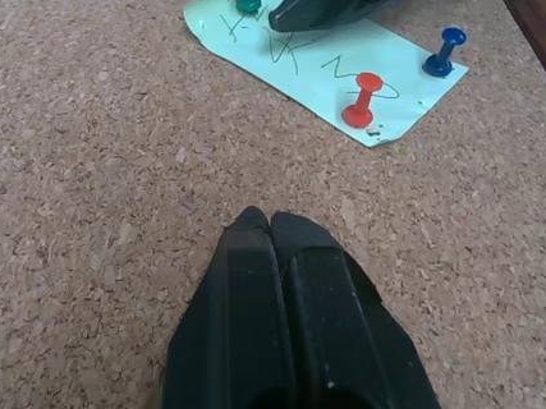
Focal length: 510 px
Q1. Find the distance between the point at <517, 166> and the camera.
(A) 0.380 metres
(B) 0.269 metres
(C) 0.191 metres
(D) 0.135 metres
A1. D

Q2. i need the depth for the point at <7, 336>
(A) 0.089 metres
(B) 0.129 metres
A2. A

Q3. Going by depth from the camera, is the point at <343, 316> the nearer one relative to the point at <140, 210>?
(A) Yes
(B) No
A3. A

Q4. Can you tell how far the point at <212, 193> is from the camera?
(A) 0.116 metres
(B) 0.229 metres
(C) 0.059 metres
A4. A

